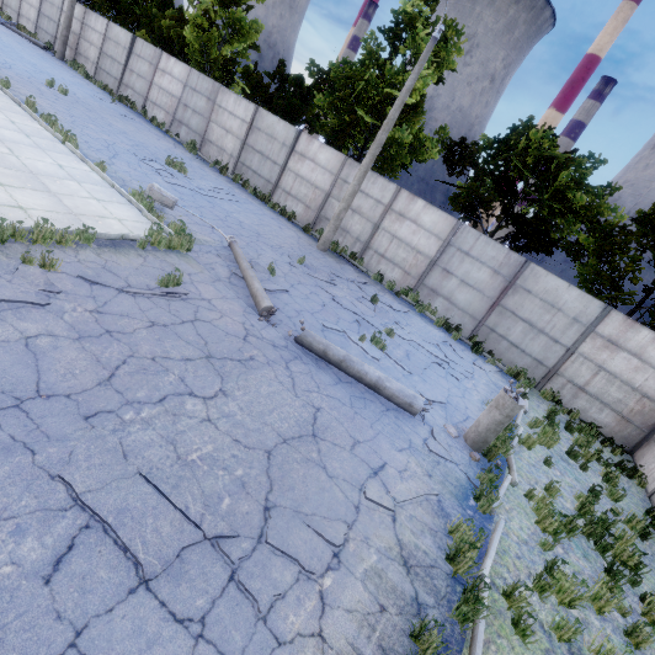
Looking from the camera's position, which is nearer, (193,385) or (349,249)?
(193,385)

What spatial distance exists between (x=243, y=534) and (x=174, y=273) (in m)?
5.67

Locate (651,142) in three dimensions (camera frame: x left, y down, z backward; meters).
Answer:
(-56.47, -32.49, -68.76)

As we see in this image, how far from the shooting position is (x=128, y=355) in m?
5.66

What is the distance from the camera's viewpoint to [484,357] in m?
15.0

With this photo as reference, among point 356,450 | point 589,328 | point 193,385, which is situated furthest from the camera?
point 589,328

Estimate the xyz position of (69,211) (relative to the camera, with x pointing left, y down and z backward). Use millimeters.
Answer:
(5679, -2574, -8377)

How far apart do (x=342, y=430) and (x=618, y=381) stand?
11691 mm

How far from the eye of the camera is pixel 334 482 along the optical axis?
5673 millimetres

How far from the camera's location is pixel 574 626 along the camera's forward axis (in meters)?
5.35

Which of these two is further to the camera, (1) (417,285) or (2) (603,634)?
(1) (417,285)

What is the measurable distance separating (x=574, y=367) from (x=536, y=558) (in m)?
9.58

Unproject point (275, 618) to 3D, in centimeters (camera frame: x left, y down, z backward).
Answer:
(50, 271, -382)

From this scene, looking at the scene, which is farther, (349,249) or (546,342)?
(349,249)

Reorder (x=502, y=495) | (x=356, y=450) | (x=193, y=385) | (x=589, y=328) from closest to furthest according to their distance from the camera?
(x=193, y=385) → (x=356, y=450) → (x=502, y=495) → (x=589, y=328)

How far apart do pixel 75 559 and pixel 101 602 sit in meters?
0.42

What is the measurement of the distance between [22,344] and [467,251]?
1454cm

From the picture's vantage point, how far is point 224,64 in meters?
24.6

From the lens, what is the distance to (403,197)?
16.3 metres

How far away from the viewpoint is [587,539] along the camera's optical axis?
7.80 metres

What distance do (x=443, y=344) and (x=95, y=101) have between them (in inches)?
831

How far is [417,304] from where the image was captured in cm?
1589

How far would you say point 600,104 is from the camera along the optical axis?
75.3 metres
